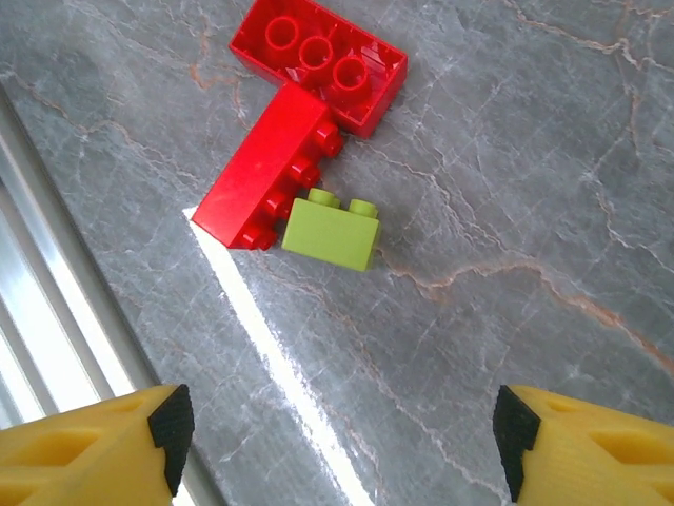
The vertical direction in the picture that takes the lime green brick @ column 326, row 232 to the small red lego @ column 293, row 134 is up.
From the camera's view, the hand is located, with respect to the small red lego @ column 293, row 134, on the right.
